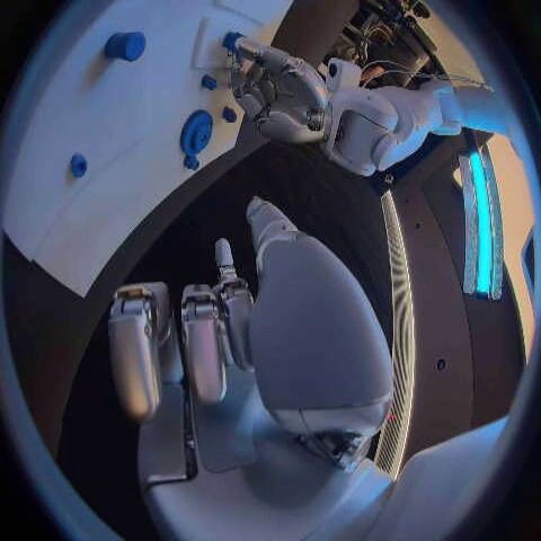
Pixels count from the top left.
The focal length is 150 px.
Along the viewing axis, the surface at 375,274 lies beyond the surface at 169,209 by 1.05 meters.
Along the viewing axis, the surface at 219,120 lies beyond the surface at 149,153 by 0.08 meters.
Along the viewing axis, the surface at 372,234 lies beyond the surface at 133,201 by 1.39 meters.
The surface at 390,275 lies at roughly 1.47 meters from the camera.
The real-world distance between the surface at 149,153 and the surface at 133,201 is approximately 0.06 meters.
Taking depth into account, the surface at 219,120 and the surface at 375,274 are 1.65 meters apart.
